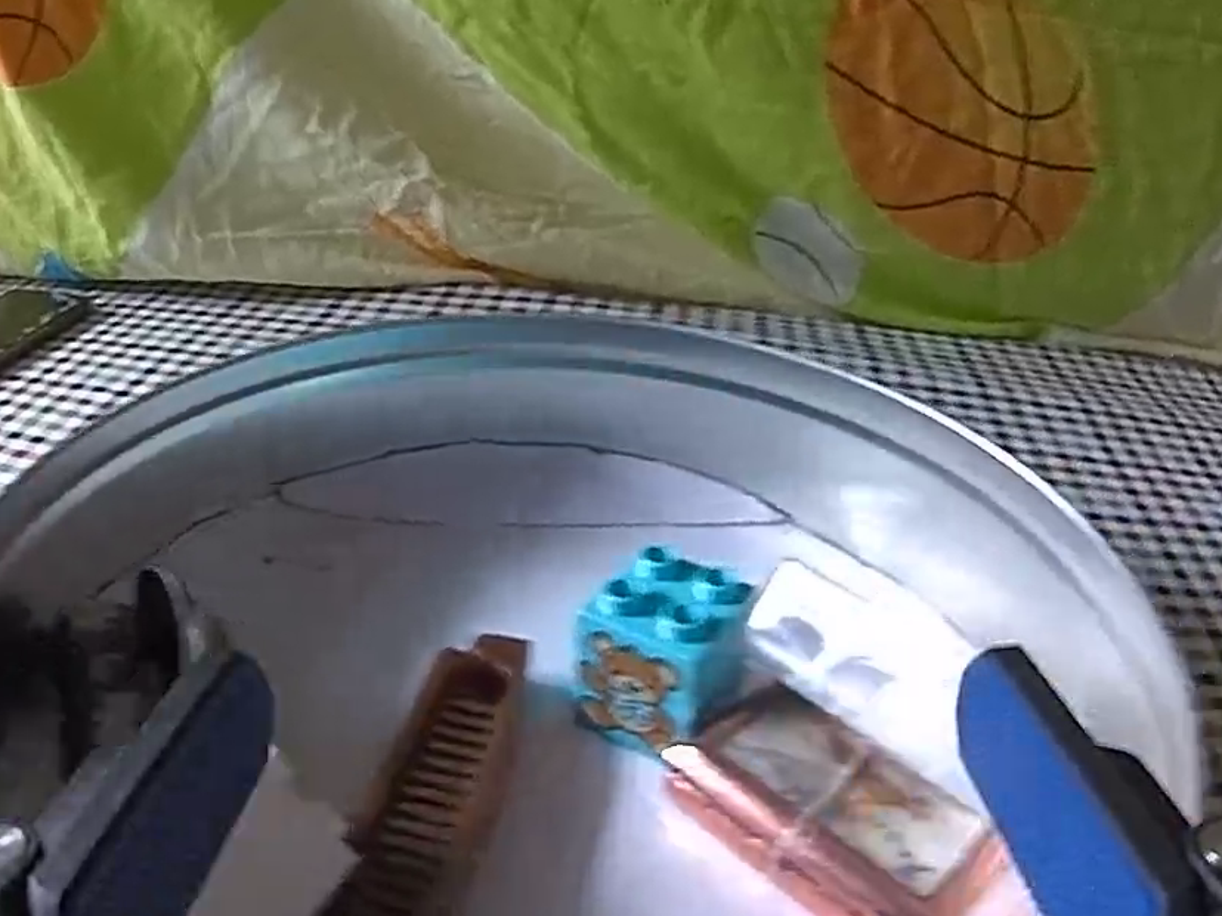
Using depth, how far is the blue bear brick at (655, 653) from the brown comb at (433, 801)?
About 2.3 inches.

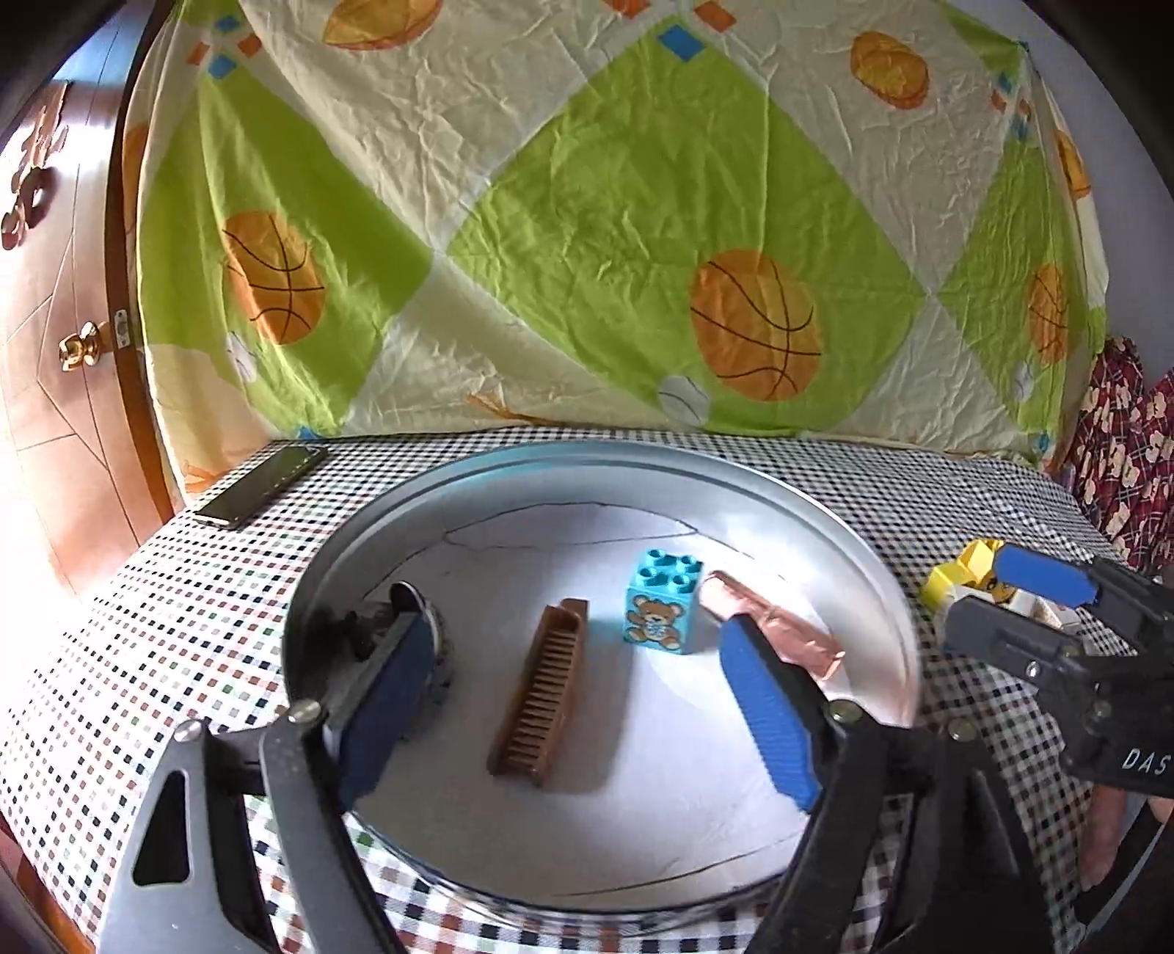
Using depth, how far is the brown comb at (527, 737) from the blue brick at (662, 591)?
About 3.4 inches.

